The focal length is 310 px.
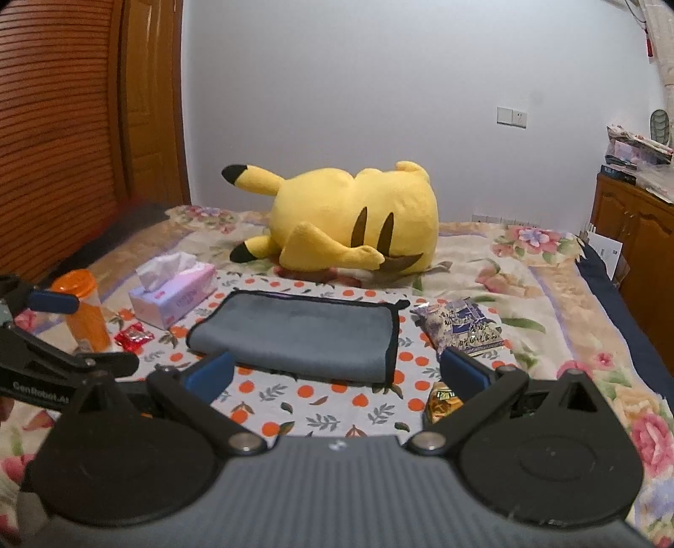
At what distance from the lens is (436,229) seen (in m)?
0.654

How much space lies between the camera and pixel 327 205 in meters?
0.665

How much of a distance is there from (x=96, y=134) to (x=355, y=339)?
3.348 feet

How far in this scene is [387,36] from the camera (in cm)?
130.7

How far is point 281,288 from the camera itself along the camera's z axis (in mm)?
620

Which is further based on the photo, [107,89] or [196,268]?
[107,89]

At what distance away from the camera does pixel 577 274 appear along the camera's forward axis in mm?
680

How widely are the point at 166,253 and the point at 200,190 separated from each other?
1.410 m

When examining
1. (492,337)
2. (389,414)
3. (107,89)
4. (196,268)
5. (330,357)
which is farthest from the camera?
(107,89)

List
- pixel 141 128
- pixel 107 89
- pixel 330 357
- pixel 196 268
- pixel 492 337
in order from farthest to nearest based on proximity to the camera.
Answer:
pixel 141 128
pixel 107 89
pixel 196 268
pixel 492 337
pixel 330 357

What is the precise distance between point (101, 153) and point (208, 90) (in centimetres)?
118.8

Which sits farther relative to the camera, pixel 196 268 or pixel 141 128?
pixel 141 128

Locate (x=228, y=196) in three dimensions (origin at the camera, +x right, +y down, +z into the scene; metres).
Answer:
(-0.725, -0.516, 1.964)

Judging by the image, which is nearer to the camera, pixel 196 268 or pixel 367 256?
pixel 196 268

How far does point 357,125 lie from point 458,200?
697 millimetres

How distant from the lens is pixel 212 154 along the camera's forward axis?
1853 mm

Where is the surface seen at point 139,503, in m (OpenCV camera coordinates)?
(-0.032, 0.037, 0.032)

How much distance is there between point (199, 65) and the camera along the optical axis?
157.4cm

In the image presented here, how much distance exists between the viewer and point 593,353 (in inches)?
16.66

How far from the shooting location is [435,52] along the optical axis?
1289 mm

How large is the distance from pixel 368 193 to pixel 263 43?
1515mm

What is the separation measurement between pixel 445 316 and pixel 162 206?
1.049 metres

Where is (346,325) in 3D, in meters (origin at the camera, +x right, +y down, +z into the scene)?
(0.015, 0.081, 0.489)
